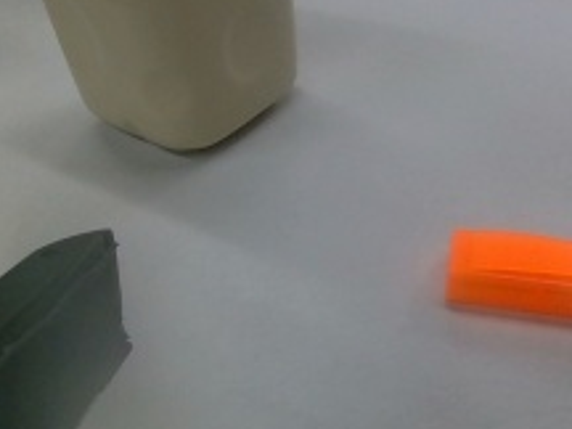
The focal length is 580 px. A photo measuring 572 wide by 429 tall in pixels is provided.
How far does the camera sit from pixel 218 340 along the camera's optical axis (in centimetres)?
17.3

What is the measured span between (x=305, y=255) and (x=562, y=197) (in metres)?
0.10

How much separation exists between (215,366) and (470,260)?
0.08 m

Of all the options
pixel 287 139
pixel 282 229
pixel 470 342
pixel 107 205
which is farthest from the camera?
pixel 287 139

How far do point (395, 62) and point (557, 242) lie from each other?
15.2cm

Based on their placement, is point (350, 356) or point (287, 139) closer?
point (350, 356)

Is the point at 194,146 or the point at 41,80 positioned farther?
the point at 41,80

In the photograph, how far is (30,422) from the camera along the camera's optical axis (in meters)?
0.07

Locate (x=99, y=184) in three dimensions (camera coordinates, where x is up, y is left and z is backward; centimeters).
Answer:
(1.2, 7.5, -23.7)

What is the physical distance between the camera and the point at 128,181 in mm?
237

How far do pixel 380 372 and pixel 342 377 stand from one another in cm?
1.0

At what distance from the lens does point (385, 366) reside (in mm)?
160

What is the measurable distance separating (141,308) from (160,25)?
0.10 meters

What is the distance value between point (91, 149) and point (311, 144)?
0.315 ft

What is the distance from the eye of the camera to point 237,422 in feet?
0.50

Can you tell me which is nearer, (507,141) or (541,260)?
(541,260)

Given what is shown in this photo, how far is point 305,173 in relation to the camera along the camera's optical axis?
0.752 feet

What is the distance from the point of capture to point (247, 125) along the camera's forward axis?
10.15 inches

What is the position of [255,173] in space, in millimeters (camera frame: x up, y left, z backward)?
(16, 12, -232)

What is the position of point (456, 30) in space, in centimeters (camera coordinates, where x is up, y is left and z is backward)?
(10.1, -9.4, -31.1)

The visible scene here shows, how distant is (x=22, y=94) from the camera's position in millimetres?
300

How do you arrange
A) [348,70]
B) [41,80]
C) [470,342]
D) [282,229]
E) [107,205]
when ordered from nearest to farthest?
[470,342] → [282,229] → [107,205] → [348,70] → [41,80]

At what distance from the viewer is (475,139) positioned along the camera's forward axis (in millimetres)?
235
